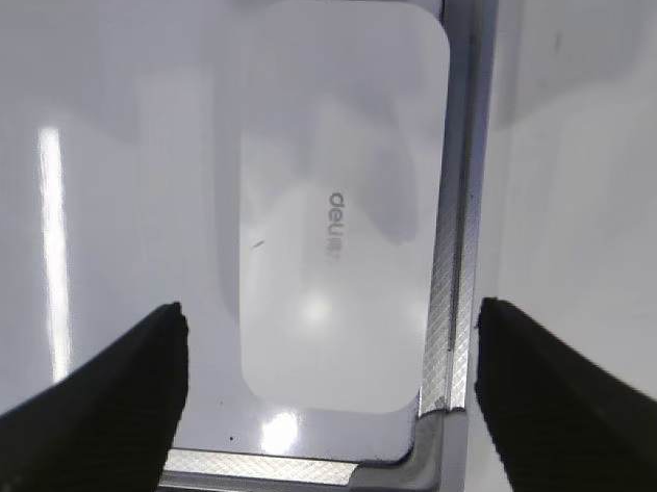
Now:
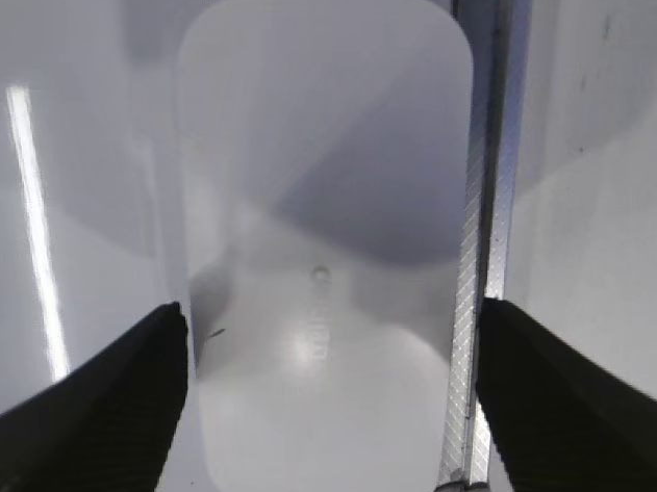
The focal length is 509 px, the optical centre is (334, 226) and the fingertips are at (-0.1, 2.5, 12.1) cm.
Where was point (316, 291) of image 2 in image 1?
[333, 211]
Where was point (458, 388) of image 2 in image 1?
[442, 323]
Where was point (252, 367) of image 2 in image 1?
[282, 277]
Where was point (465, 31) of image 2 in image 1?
[448, 35]
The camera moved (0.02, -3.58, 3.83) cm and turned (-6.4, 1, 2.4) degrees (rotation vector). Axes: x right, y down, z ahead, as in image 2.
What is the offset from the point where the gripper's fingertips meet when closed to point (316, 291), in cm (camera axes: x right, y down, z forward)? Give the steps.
Match in image 1: (333, 211)
Lens distortion: small
Corrected for the turn = (333, 211) rotated by (6.4, -1, -2.4) degrees = (322, 154)
Parallax in y = 154 - 291 = -137 px
Pixels from centre = 154 - 226 = -72 px
Depth = (focal length * move down - pixels from centre * move ahead) / parallax = (509 * (-3.58) - (-72) * 3.83) / (-137) = (-1822.22 - (-275.76)) / (-137) = -1546.46 / (-137) = 11.3 cm
Right of the camera = (x - centre x) * depth / focal length = (316 - 334) * 11.3 / 509 = -0.4 cm
Down from the camera = (y - centre y) * depth / focal length = (291 - 226) * 11.3 / 509 = 1.4 cm
From the fingertips = (right, down, depth) - fingertips = (-0.4, 1.4, 11.3) - (-0.1, 2.5, 12.1) = (-0.3, -1.1, -0.8) cm
Would the fingertips close on that exact spot? maybe
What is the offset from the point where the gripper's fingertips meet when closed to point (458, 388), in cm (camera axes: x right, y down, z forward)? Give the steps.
Match in image 1: (442, 323)
Lens distortion: small
Corrected for the turn = (442, 323) rotated by (6.4, -1, -2.4) degrees = (434, 261)
Parallax in y = 261 - 388 = -127 px
Pixels from centre = 261 - 226 = 35 px
Depth = (focal length * move down - pixels from centre * move ahead) / parallax = (509 * (-3.58) - 35 * 3.83) / (-127) = (-1822.22 - 134.05) / (-127) = -1956.27 / (-127) = 15.4 cm
Right of the camera = (x - centre x) * depth / focal length = (458 - 334) * 15.4 / 509 = 3.8 cm
Down from the camera = (y - centre y) * depth / focal length = (388 - 226) * 15.4 / 509 = 4.9 cm
From the fingertips = (right, down, depth) - fingertips = (3.8, 4.9, 15.4) - (-0.1, 2.5, 12.1) = (3.9, 2.4, 3.3) cm
Would the fingertips close on that exact spot? no
